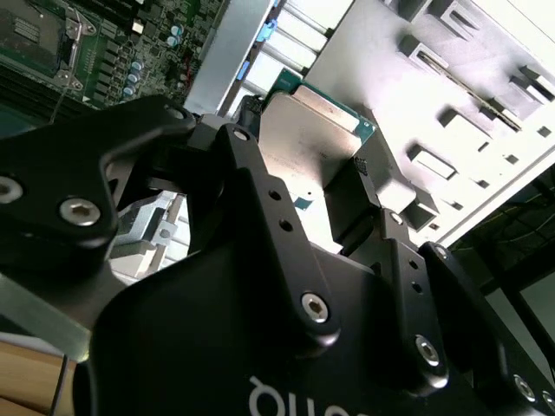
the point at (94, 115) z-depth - 8.7 cm.
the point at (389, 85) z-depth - 33.2 cm.
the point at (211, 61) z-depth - 16.3 cm.
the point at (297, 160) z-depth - 15.3 cm.
